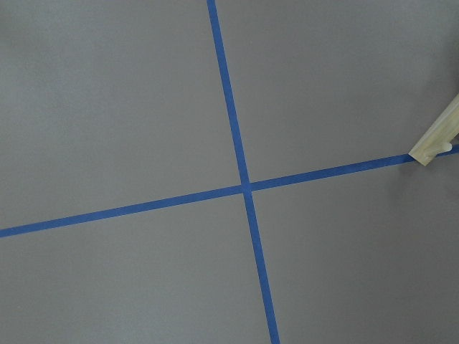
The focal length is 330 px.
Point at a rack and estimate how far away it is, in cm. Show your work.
Location: (437, 138)
Endpoints: (432, 123), (452, 140)
Span in pixels = sqrt((452 - 432)**2 + (140 - 123)**2) = 26 px
Real span ~ 2.7 cm
Depth = focal length * real span / span in pixels = 330 * 2.7 / 26 = 34.3 cm
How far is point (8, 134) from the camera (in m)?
0.426
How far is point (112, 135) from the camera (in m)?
0.412
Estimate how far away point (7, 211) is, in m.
0.425
